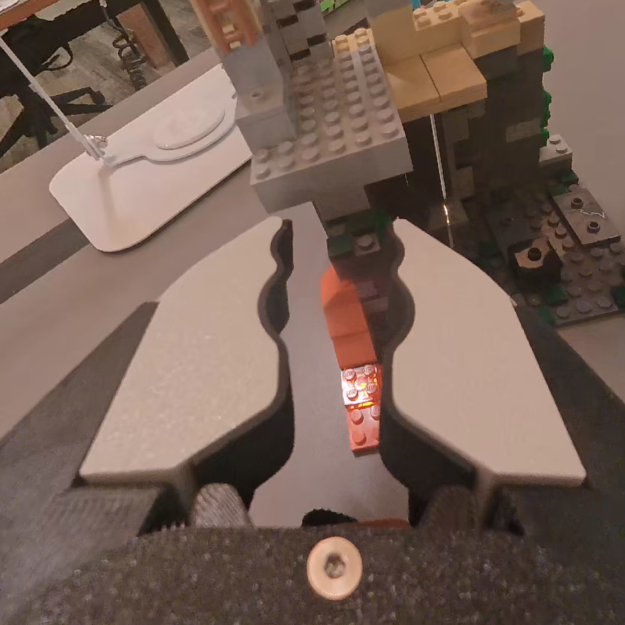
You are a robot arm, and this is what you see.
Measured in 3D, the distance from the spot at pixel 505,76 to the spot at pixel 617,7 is 0.213 m.
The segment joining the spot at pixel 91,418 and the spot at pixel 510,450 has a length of 0.063 m.
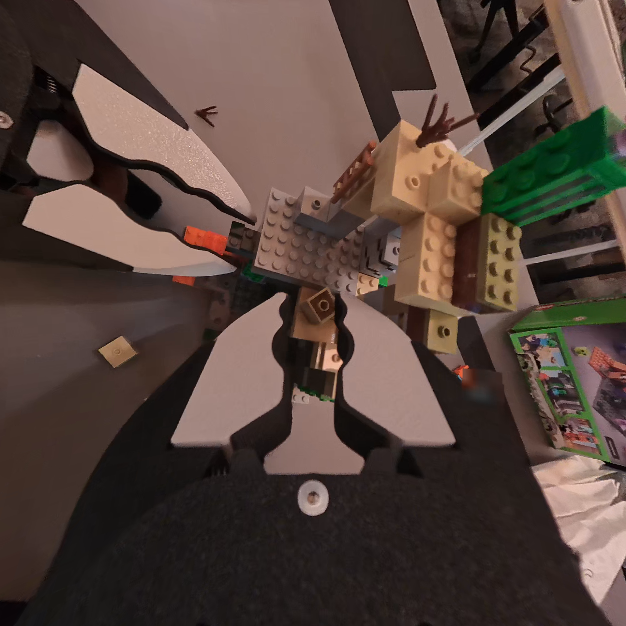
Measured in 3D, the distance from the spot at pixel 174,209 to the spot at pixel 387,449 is 0.238 m.
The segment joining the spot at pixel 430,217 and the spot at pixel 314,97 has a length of 0.273 m.
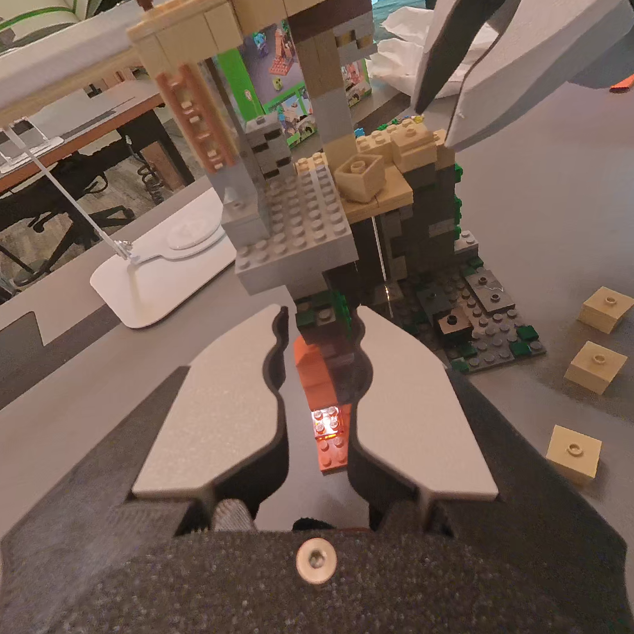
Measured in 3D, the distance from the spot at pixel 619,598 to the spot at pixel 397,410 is 0.046 m.
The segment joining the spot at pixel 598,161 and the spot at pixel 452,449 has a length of 0.307 m.
